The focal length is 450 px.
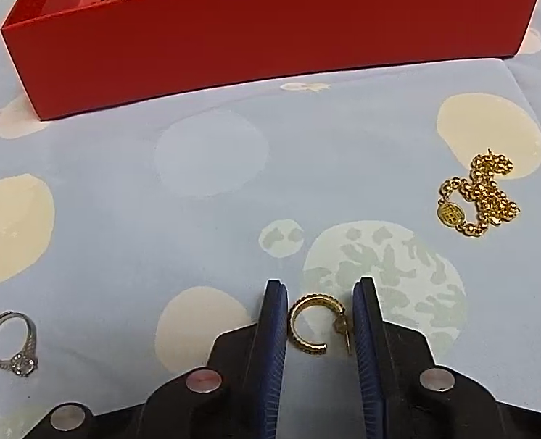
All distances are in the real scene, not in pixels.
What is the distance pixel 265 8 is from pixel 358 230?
0.296 ft

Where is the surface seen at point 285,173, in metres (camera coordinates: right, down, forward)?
(0.005, -0.016, 0.159)

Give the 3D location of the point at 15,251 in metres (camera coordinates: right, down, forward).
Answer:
(-0.092, 0.013, 0.143)

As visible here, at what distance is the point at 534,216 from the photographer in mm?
144

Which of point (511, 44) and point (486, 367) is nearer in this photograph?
point (486, 367)

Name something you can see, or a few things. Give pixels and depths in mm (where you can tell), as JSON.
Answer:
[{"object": "silver ring", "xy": [13, 342]}, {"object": "gold chain", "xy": [480, 198]}, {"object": "gold hoop earring", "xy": [312, 324]}, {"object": "tabletop", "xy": [190, 205], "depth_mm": 152}, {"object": "red tray", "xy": [277, 38], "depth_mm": 169}]

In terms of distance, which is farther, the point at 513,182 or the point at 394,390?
the point at 513,182

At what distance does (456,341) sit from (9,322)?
0.140 meters

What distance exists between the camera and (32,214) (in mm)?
152

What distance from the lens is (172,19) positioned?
0.503 feet

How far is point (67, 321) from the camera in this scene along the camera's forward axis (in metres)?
0.128

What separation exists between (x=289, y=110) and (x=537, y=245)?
10.9 centimetres

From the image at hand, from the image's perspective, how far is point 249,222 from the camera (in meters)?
0.147

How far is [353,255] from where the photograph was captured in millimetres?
139

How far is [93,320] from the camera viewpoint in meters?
0.129

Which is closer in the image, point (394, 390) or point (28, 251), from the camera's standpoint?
point (394, 390)

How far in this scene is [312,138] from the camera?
0.551 feet
